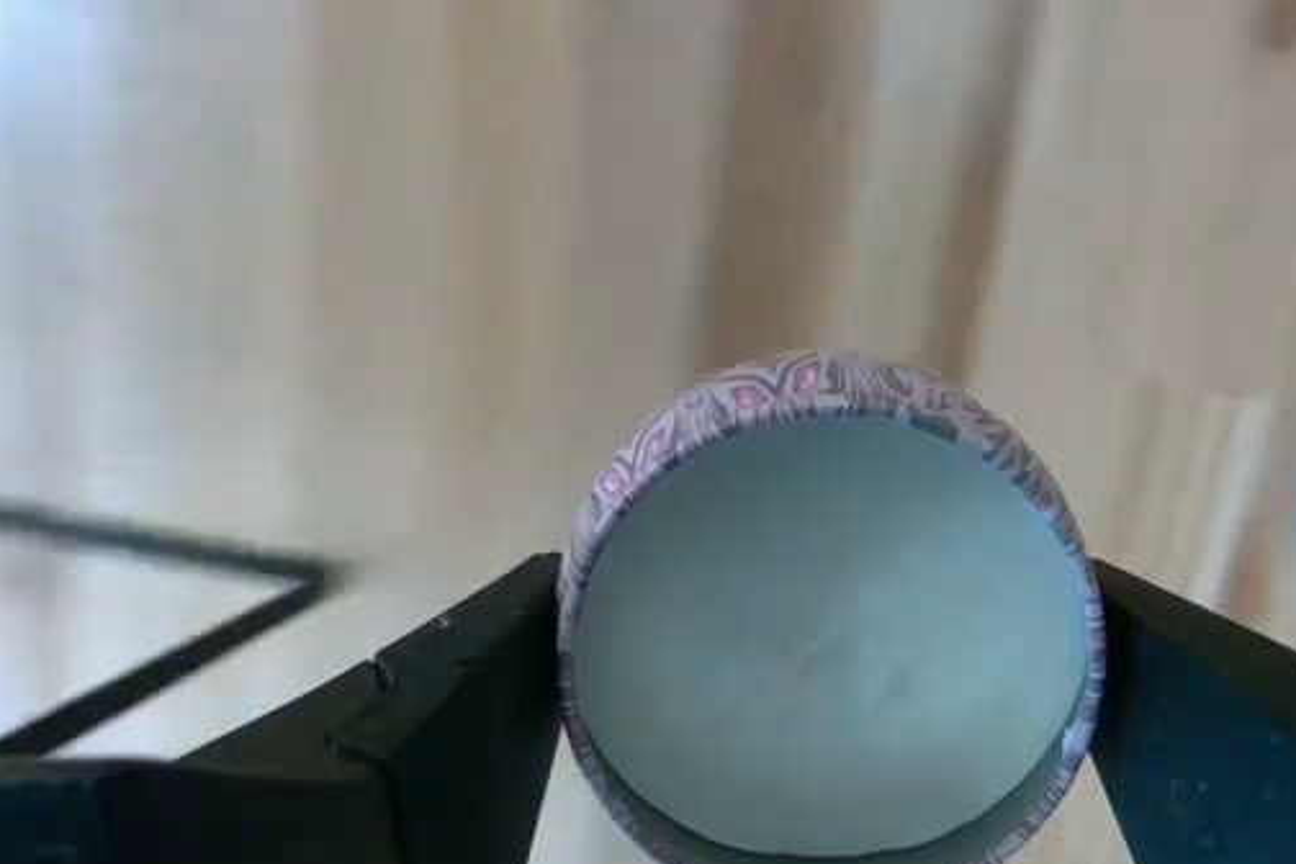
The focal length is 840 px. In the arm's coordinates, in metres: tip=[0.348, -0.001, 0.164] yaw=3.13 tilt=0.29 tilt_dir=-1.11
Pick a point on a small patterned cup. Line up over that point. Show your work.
Small patterned cup: pixel (829, 628)
Spot straight below the gripper: (818, 613)
Error right in the image ≈ 0.002 m
Error up in the image ≈ 0.002 m
Image right, in the arm's axes = (cos(yaw), sin(yaw)) = (cos(3.13), sin(3.13)) = (-1.000, 0.012)
Image up, in the arm's axes = (-sin(yaw), cos(yaw)) = (-0.012, -1.000)
Move = error right * image right + error up * image up = 0.002 * (-1.000, 0.012) + 0.002 * (-0.012, -1.000) = (-0.002, -0.002) m
New position = tip + move = (0.348, -0.001) + (-0.002, -0.002) = (0.346, -0.003) m
Distance to move = sqrt((-0.002)^2 + (-0.002)^2) = 0.003 m
Lined up before moving (within 0.02 m)? 0.003 < 0.02, so yes
